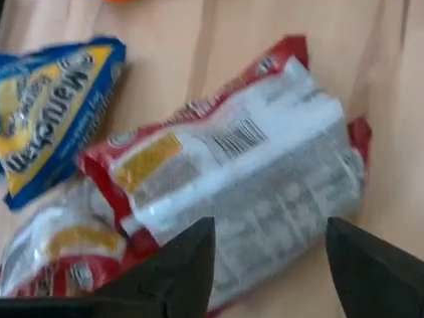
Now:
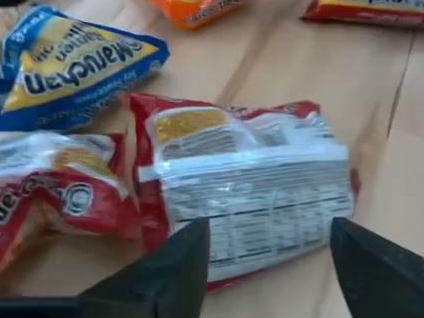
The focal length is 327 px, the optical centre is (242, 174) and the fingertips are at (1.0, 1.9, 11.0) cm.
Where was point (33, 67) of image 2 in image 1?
[8, 149]
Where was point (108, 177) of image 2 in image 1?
[97, 247]
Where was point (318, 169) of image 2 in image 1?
[299, 157]
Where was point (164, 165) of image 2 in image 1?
[141, 213]
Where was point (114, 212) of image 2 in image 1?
[115, 276]
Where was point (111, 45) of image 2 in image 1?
[61, 82]
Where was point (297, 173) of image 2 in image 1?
[275, 175]
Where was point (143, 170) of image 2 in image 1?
[126, 222]
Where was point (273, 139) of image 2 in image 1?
[243, 134]
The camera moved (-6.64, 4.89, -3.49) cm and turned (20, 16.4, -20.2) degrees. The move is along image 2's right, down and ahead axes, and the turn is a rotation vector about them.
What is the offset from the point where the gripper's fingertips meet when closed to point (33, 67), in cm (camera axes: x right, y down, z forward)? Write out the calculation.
Same point in image 1: (8, 149)
Lens distortion: small
Corrected for the turn = (8, 149) rotated by (-20, -16.4, 20.2) degrees = (-158, 149)
Parallax in x = -158 - 33 = -191 px
Pixels from centre = -158 - 242 = -400 px
Depth = (focal length × move right - pixels from centre × move ahead) / parallax = (327 × (-6.64) - (-400) × (-3.49)) / (-191) = (-2171.28 - 1396) / (-191) = -3567.28 / (-191) = 18.7 cm
Right of the camera ≈ -12.1 cm
Down from the camera ≈ -6.2 cm
From the fingertips = (right, down, depth) - fingertips = (-12.1, -6.2, 18.7) - (1.0, 1.9, 11.0) = (-13.1, -8.1, 7.7) cm
Would closing now pinch that exact spot? no
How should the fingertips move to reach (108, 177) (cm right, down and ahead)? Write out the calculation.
Same point in image 1: (97, 247)
Lens distortion: small
Corrected for the turn = (97, 247) rotated by (-20, -16.4, 20.2) degrees = (-117, 313)
Parallax in x = -117 - 108 = -225 px
Pixels from centre = -117 - 242 = -359 px
Depth = (focal length × move right - pixels from centre × move ahead) / parallax = (327 × (-6.64) - (-359) × (-3.49)) / (-225) = (-2171.28 - 1252.91) / (-225) = -3424.19 / (-225) = 15.2 cm
Right of the camera = (x - centre x) × depth / focal length = (108 - 242) × 15.2 / 327 = -6.2 cm
Down from the camera = (y - centre y) × depth / focal length = (177 - 174) × 15.2 / 327 = 0.1 cm
From the fingertips = (right, down, depth) - fingertips = (-6.2, 0.1, 15.2) - (1.0, 1.9, 11.0) = (-7.2, -1.8, 4.2) cm
Would closing now pinch that exact spot? no
